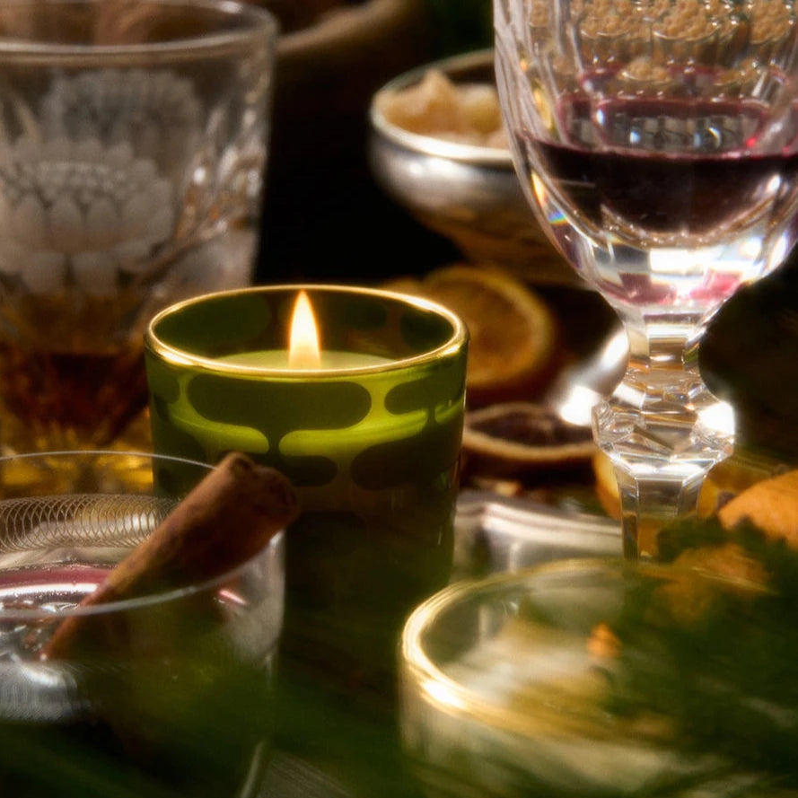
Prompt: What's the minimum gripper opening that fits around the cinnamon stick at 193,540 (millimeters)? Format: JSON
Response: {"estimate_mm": 14}

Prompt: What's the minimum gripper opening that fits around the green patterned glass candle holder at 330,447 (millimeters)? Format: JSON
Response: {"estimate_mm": 64}

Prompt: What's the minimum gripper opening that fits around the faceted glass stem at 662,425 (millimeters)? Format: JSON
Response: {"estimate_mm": 30}

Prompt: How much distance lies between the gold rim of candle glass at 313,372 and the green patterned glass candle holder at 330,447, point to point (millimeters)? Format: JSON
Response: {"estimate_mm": 17}

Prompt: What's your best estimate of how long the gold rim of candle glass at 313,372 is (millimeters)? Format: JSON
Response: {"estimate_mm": 65}

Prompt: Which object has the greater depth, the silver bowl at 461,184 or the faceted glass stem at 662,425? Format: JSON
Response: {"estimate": "silver bowl"}

